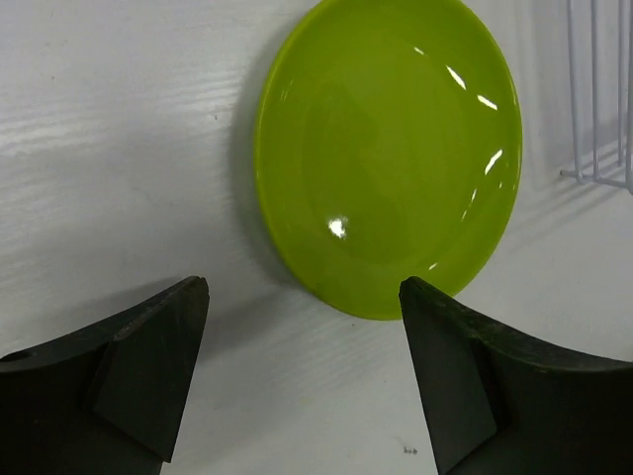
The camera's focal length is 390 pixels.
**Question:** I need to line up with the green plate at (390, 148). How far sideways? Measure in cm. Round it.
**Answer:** 4cm to the right

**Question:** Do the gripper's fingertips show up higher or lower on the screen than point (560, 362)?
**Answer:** higher

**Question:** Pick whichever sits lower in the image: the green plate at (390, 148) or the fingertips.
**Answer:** the fingertips

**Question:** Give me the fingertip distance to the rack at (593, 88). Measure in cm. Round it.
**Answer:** 25cm

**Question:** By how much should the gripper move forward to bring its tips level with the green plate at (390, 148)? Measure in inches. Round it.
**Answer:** 3in

